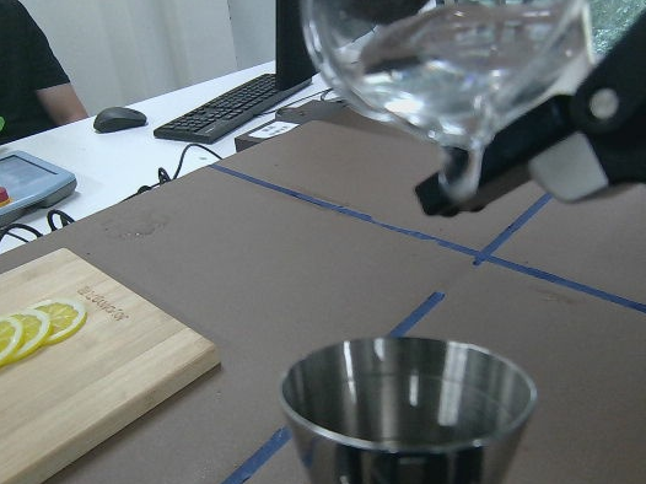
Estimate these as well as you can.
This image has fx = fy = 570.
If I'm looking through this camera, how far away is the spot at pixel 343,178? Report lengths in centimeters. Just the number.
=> 69.6
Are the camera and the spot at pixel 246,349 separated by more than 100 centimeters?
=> No
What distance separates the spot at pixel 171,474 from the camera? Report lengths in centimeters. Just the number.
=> 33.9
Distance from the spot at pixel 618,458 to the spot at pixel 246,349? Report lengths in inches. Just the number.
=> 10.3
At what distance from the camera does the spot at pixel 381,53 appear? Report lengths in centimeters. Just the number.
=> 11.1
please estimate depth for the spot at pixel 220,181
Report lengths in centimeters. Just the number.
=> 71.5
